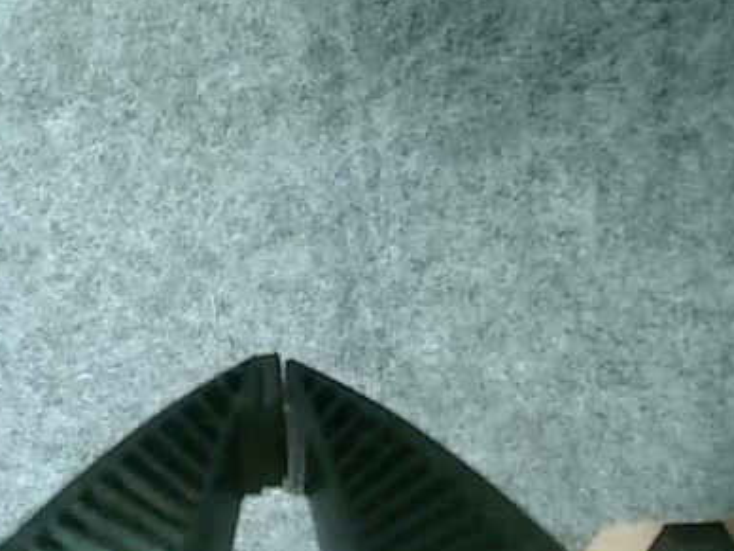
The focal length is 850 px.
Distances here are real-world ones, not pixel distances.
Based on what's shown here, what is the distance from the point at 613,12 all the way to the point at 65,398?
0.493 ft

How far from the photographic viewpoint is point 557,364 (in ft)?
0.626

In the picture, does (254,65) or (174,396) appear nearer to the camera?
(254,65)

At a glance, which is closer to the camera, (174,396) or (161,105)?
(161,105)

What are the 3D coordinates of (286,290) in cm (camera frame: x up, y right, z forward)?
(-0.3, -1.8, 19.0)

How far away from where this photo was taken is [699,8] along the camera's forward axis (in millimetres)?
166

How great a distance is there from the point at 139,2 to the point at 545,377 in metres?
0.118

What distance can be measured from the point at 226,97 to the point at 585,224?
8.0 cm

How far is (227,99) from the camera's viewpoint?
0.580 ft

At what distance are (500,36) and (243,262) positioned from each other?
0.073 metres

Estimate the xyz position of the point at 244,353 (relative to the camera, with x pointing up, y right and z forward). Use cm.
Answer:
(-1.8, -2.8, 19.6)

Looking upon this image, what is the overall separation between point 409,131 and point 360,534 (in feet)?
0.325

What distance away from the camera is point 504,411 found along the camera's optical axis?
19.6 cm

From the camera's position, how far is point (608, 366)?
19.0cm

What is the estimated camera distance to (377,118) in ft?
0.579

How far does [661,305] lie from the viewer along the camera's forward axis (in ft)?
0.609

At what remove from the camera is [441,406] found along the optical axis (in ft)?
0.647

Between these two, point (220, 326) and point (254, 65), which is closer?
point (254, 65)

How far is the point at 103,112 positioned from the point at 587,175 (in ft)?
0.338

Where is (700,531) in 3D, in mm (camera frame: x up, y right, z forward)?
(-59, 78, 207)

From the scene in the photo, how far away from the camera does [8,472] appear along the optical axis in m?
0.213
